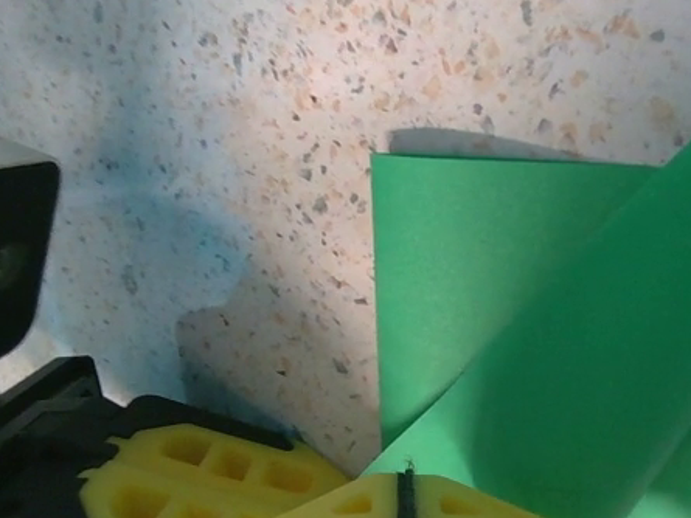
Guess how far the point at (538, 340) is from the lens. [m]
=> Its depth is about 0.093 m.
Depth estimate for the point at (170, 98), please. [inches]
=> 5.9 in.
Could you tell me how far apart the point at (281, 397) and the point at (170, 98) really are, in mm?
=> That's roughly 77 mm.
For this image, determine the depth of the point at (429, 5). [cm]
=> Roughly 9.9 cm from the viewpoint.
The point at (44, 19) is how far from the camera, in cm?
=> It's 18.1 cm away.
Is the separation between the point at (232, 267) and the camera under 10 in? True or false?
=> true
